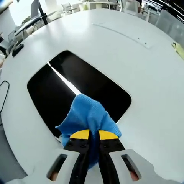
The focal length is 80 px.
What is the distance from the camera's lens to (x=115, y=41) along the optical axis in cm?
22.6

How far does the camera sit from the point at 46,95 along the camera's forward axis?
6.16 inches

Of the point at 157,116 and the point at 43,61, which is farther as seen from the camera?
the point at 43,61

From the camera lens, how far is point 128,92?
153mm

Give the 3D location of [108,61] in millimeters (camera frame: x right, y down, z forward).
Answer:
(40, -74, 187)

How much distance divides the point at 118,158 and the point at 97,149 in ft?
0.178

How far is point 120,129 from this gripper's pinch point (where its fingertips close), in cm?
4.4

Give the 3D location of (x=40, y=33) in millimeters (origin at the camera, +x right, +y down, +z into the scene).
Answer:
(-345, -399, 349)

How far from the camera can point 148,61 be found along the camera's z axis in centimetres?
18.7

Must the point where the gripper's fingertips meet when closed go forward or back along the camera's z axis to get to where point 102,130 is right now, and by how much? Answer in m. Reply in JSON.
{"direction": "back", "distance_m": 0.021}

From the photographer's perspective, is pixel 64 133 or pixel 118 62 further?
pixel 118 62

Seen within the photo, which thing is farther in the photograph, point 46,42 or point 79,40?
point 46,42

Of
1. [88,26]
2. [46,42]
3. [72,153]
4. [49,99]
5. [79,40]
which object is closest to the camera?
[72,153]

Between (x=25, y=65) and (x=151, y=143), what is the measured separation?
0.450m

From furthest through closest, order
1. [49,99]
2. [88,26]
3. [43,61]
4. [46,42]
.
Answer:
[88,26]
[46,42]
[43,61]
[49,99]

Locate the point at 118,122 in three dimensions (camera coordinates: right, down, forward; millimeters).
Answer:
(48, 55, 131)

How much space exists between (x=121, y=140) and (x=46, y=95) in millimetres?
175

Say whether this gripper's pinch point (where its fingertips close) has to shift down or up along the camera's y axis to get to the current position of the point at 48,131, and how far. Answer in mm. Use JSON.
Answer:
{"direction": "down", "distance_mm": 22}

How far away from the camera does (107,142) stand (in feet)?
0.237

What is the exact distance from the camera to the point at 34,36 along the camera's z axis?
1.127 feet

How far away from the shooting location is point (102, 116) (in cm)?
11.5

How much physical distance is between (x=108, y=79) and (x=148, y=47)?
0.786 ft

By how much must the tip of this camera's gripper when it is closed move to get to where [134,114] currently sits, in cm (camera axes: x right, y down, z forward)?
(7.3, -1.5, 0.9)

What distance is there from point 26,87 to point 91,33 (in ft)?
0.976

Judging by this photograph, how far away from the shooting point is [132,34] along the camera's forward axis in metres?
0.252

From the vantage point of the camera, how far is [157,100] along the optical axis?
14.2 cm

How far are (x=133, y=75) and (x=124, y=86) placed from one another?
0.135 ft
